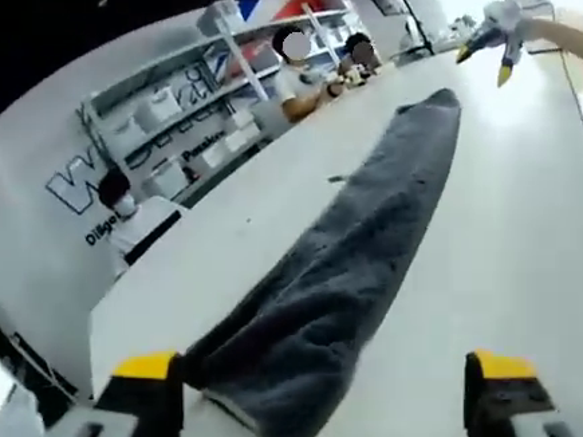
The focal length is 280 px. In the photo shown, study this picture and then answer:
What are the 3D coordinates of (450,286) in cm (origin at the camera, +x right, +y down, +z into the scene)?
(12.9, 5.6, 19.9)

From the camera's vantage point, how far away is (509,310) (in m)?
0.148

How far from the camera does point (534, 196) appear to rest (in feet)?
0.693

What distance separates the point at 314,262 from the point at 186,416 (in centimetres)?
21.6

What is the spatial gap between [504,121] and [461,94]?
11.19 inches

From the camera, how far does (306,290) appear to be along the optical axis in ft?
0.791

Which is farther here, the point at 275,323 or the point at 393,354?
the point at 275,323

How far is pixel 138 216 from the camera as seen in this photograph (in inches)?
59.99

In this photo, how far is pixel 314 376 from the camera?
0.185 m

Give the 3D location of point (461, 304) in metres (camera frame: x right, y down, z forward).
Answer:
(0.128, 0.067, 0.180)

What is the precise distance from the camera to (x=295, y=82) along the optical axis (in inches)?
80.63

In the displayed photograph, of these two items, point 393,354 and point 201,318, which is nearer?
point 393,354

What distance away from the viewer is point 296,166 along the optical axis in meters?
0.731

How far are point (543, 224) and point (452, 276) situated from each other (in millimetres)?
106

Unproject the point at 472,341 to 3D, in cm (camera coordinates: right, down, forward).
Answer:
(12.2, 8.5, 15.1)

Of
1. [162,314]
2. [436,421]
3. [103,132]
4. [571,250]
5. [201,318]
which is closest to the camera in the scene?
[436,421]

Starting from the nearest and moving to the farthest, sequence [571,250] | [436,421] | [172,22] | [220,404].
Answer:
[436,421] → [571,250] → [220,404] → [172,22]

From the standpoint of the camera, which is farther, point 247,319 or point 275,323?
point 247,319

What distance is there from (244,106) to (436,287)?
310.6 cm

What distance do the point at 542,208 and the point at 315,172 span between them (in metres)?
0.474

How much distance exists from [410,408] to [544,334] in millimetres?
104

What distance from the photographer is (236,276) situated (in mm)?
415

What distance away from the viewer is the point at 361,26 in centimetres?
430.3
